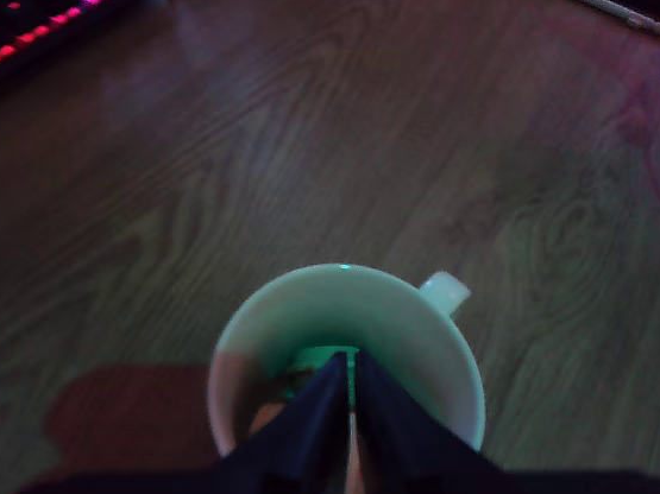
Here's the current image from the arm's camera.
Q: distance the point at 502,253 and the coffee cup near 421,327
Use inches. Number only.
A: 4.8
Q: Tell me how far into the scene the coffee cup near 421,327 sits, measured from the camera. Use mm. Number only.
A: 183
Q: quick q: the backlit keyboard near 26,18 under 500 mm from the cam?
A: yep
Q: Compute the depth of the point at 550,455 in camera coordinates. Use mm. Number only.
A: 232
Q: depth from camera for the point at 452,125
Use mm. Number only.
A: 338
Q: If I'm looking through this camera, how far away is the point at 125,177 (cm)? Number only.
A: 29.1
